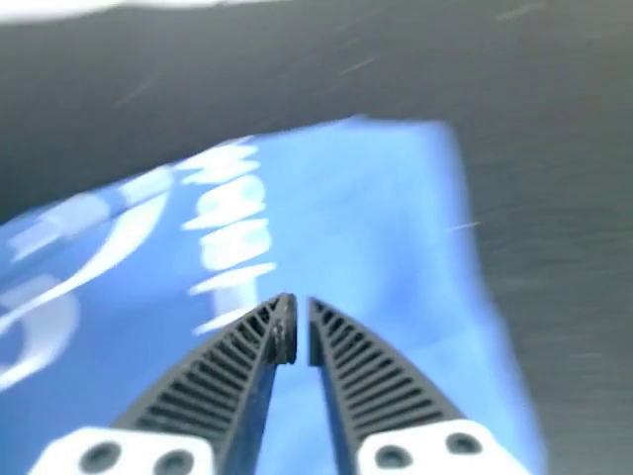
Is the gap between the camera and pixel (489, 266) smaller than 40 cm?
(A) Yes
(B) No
A
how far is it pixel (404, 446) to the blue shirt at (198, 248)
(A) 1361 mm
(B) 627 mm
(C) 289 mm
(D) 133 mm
D
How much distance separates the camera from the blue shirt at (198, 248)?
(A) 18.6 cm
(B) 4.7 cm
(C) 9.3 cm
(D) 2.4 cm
A
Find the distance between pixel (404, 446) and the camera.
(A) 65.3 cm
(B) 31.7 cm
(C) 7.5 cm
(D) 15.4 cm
C
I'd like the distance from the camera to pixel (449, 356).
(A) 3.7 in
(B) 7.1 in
B
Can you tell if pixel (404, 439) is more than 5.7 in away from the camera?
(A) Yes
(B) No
B
